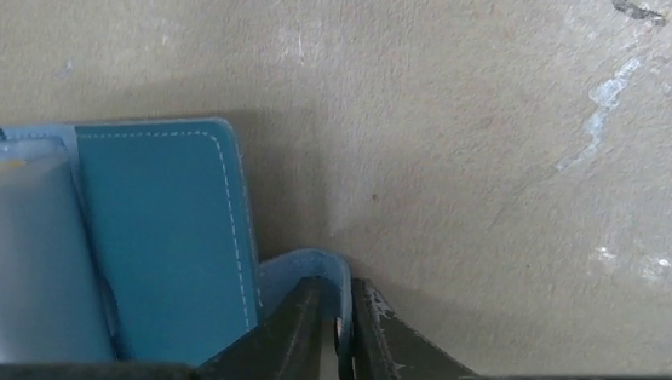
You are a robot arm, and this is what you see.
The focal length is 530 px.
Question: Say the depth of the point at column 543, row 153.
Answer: 5.1 inches

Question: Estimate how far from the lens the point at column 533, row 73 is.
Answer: 5.0 inches

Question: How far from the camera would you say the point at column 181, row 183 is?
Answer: 5.0 inches

